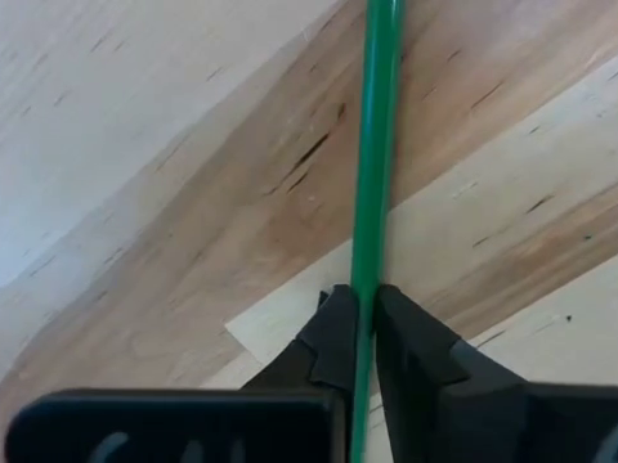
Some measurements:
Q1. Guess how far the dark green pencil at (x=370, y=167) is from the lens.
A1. 8.8 centimeters.

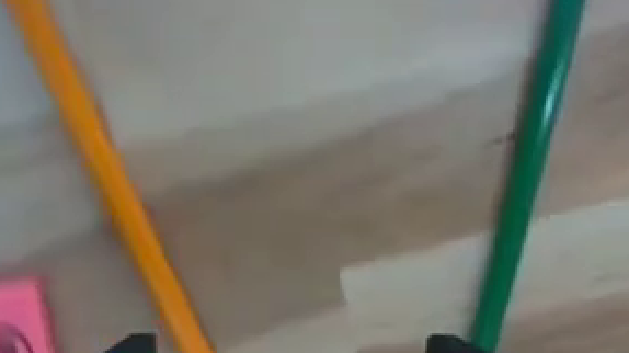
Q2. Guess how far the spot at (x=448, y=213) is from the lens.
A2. 18.9 centimeters.

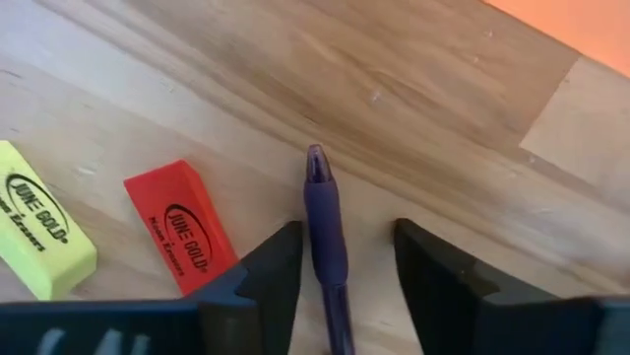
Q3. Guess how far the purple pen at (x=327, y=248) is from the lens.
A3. 9.4 centimeters.

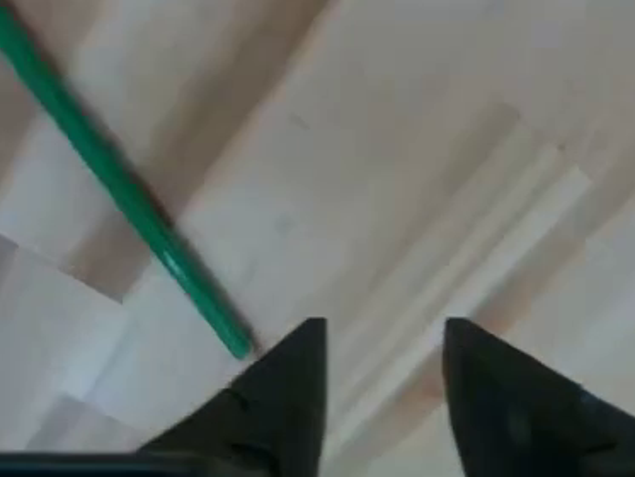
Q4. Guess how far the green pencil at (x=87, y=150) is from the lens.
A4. 14.8 centimeters.

